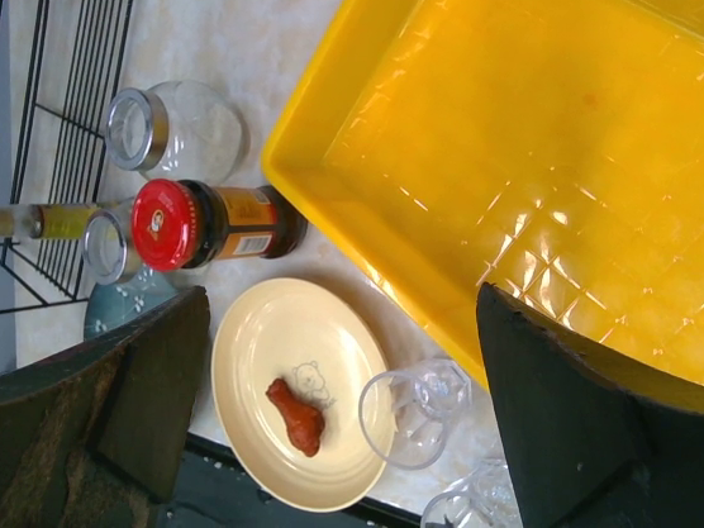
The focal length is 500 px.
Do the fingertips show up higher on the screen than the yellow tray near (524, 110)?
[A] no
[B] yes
[A] no
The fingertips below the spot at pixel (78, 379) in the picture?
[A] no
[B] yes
[A] no
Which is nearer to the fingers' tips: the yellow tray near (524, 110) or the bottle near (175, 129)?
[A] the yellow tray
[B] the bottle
[A] the yellow tray
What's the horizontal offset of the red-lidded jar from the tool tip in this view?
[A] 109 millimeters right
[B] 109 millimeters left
[B] 109 millimeters left
